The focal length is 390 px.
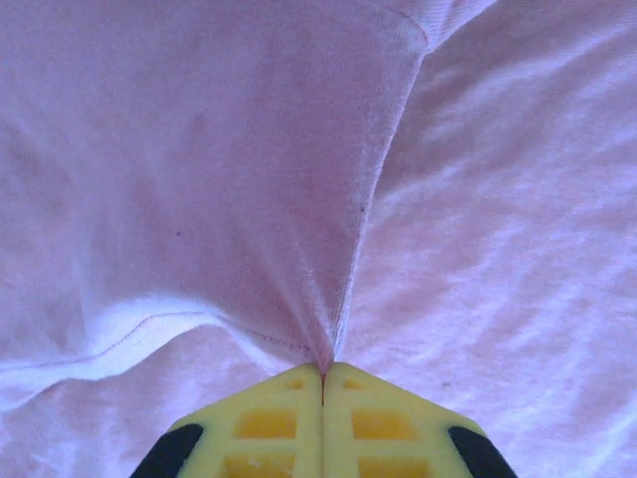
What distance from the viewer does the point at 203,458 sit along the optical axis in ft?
0.182

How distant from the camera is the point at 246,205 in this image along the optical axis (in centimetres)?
12.6

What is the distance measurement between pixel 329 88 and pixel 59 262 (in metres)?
0.120

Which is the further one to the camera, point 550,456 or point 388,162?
point 550,456

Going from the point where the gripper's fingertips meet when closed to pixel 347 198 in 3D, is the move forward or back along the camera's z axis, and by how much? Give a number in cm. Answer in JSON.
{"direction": "forward", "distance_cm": 2.7}

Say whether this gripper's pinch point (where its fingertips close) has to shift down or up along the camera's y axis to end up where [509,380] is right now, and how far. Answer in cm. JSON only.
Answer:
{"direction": "down", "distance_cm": 2.4}

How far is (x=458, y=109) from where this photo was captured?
118 millimetres

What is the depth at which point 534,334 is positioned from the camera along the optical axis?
138mm

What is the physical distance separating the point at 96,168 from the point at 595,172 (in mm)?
163

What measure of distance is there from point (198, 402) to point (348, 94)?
0.143 m

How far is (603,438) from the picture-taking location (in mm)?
148

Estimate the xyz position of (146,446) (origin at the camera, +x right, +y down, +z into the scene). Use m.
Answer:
(-0.083, 0.100, 0.187)

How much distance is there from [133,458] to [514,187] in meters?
0.209

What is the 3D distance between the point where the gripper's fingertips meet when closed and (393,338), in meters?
0.059

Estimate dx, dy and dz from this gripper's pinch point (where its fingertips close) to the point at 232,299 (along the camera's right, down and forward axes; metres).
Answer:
(-0.029, -0.010, 0.031)

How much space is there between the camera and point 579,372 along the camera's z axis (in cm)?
14.1

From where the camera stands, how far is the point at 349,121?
117 millimetres

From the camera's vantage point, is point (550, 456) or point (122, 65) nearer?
point (122, 65)

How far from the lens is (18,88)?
5.04 inches

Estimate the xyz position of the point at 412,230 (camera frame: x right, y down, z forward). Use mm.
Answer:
(32, -3, 133)

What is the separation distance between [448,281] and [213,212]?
0.275 ft

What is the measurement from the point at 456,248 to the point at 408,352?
45mm

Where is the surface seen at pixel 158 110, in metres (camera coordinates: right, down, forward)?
(-0.051, -0.041, 0.125)

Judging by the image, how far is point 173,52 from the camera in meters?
0.119
